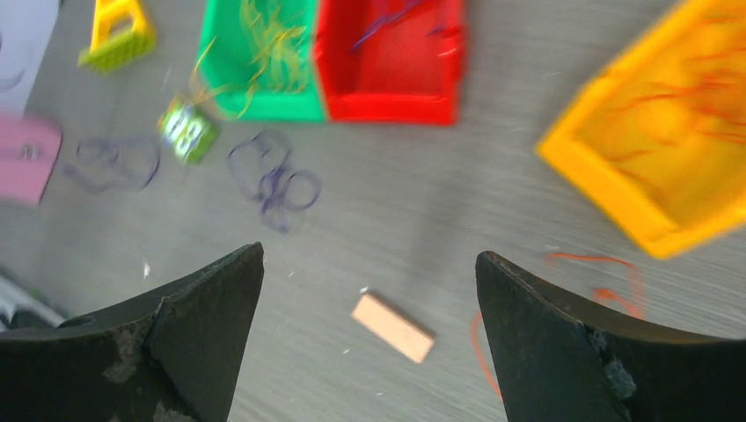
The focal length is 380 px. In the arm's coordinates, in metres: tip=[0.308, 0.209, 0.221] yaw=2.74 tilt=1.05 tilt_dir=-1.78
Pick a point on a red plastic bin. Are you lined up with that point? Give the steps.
Red plastic bin: at (392, 78)
Where the gripper would land if lowered vertically: (443, 261)
Error right in the picture ≈ -0.046 m
Error up in the picture ≈ 0.180 m
Picture right, in the arm's axes = (cos(yaw), sin(yaw)) = (cos(2.74), sin(2.74)) = (-0.920, 0.391)
Picture up, in the arm's axes = (-sin(yaw), cos(yaw)) = (-0.391, -0.920)
Move = error right × picture right + error up × picture up = -0.046 × (-0.920, 0.391) + 0.180 × (-0.391, -0.920) = (-0.028, -0.184) m
Target = tip + move = (0.308, 0.209) + (-0.028, -0.184) = (0.280, 0.025) m
Distance to move = √((-0.028)² + (-0.184)²) = 0.186 m
Lined up (within 0.02 m)? 0.186 ≥ 0.02, so no
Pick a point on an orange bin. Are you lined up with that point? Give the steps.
Orange bin: at (646, 141)
Where the gripper would land if lowered vertically: (443, 261)
Error right in the picture ≈ 0.165 m
Error up in the picture ≈ 0.097 m
Picture right, in the arm's axes = (cos(yaw), sin(yaw)) = (cos(2.74), sin(2.74)) = (-0.920, 0.391)
Picture up, in the arm's axes = (-sin(yaw), cos(yaw)) = (-0.391, -0.920)
Move = error right × picture right + error up × picture up = 0.165 × (-0.920, 0.391) + 0.097 × (-0.391, -0.920) = (-0.190, -0.025) m
Target = tip + move = (0.308, 0.209) + (-0.190, -0.025) = (0.118, 0.184) m
Distance to move = √((-0.190)² + (-0.025)²) = 0.192 m
Lined up (within 0.02 m)? 0.192 ≥ 0.02, so no
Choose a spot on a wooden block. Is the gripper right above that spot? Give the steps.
Wooden block: at (374, 314)
Where the gripper would land if lowered vertically: (443, 261)
Error right in the picture ≈ -0.062 m
Error up in the picture ≈ -0.048 m
Picture right, in the arm's axes = (cos(yaw), sin(yaw)) = (cos(2.74), sin(2.74)) = (-0.920, 0.391)
Picture up, in the arm's axes = (-sin(yaw), cos(yaw)) = (-0.391, -0.920)
Move = error right × picture right + error up × picture up = -0.062 × (-0.920, 0.391) + (-0.048) × (-0.391, -0.920) = (0.076, 0.020) m
Target = tip + move = (0.308, 0.209) + (0.076, 0.020) = (0.384, 0.229) m
Distance to move = √(0.076² + 0.020²) = 0.079 m
Lined up (within 0.02 m)? 0.079 ≥ 0.02, so no
